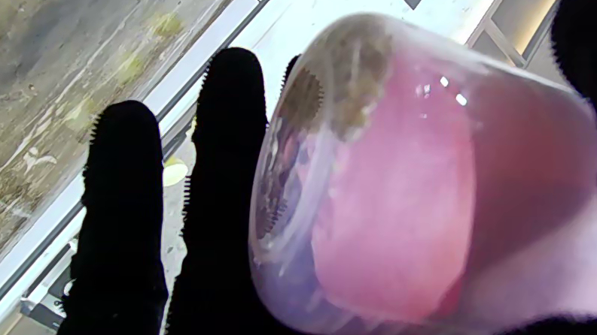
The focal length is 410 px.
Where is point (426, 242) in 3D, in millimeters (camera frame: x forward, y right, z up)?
(77, 24, -14)

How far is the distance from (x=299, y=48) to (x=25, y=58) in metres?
0.468

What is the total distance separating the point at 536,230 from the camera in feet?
0.254

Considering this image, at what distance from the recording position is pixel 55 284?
503mm

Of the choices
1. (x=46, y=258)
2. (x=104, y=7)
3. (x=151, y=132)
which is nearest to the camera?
(x=151, y=132)

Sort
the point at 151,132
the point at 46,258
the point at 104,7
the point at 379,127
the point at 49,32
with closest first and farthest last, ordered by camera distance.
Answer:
the point at 379,127 < the point at 151,132 < the point at 49,32 < the point at 104,7 < the point at 46,258

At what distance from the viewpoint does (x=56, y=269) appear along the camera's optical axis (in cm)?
50.3

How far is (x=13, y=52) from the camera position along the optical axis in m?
0.169

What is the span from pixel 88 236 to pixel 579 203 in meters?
0.120

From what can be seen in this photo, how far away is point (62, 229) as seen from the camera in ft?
1.622

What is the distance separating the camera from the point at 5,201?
29.9cm

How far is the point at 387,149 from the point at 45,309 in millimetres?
546

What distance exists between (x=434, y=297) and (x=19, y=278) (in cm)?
52.9

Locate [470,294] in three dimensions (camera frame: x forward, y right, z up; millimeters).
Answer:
(81, 34, -24)

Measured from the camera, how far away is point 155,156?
0.127 m

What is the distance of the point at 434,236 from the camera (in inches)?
3.03

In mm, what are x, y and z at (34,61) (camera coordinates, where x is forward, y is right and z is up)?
(188, -119, 48)

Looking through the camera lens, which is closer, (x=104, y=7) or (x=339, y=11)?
(x=104, y=7)

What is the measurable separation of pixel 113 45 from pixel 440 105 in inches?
9.66

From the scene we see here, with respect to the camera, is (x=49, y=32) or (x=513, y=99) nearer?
(x=513, y=99)

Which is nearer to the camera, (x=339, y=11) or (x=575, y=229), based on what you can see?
(x=575, y=229)

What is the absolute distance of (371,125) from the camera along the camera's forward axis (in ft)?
0.236

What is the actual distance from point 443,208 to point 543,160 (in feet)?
0.070
